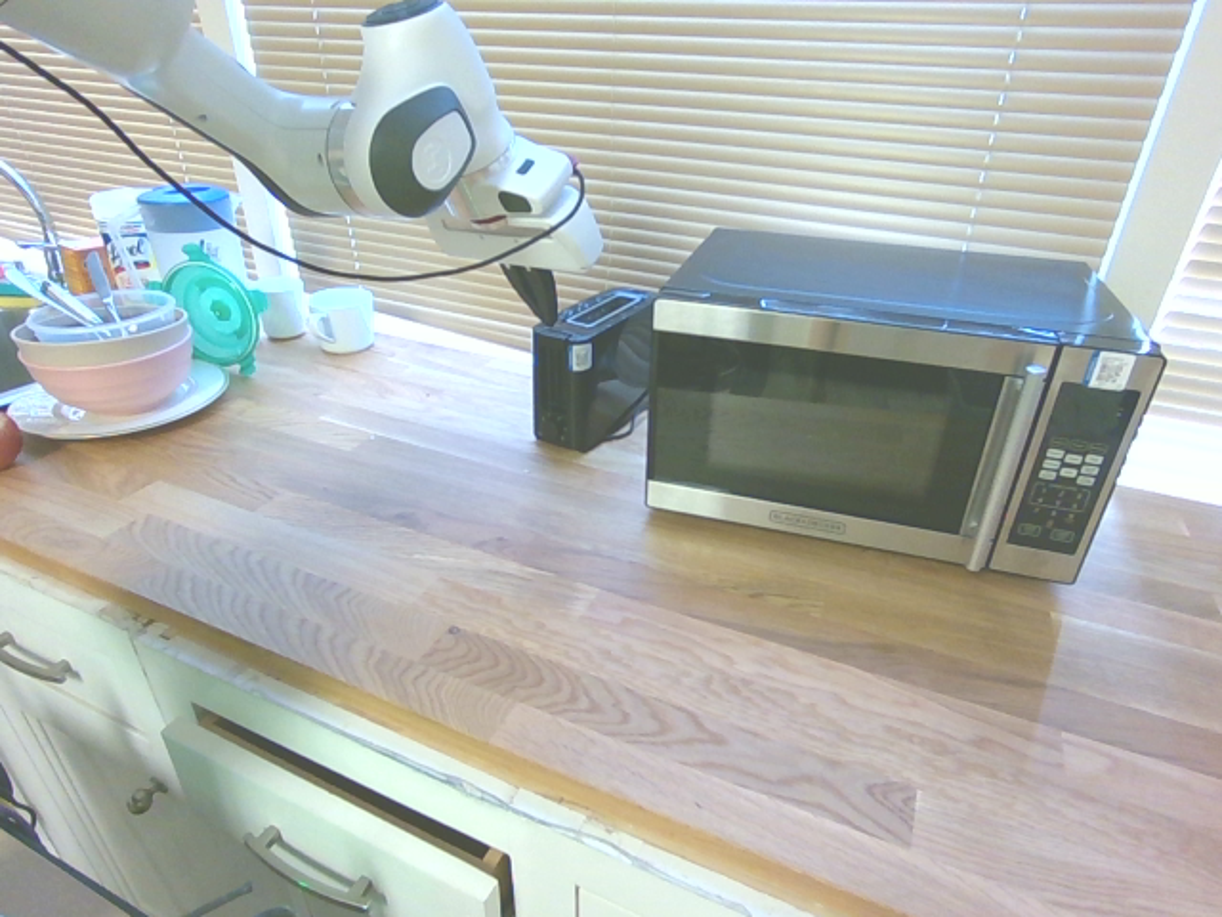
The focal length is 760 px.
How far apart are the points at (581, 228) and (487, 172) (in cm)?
9.6
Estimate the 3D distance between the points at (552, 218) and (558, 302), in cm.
16.6
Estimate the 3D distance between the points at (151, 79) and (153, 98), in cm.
4.8
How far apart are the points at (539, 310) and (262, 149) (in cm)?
31.9
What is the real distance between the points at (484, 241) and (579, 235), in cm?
12.3
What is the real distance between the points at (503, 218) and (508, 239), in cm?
3.3
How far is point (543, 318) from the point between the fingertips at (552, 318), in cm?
1.4
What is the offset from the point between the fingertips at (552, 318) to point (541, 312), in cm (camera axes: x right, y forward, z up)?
-1.1, -1.8, 0.3
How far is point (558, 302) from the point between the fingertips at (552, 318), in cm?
2.3
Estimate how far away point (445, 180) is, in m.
0.601
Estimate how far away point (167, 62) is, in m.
0.446
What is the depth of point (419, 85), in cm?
58.0
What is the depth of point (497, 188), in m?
0.669
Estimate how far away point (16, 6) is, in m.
0.376
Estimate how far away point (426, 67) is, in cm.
58.3
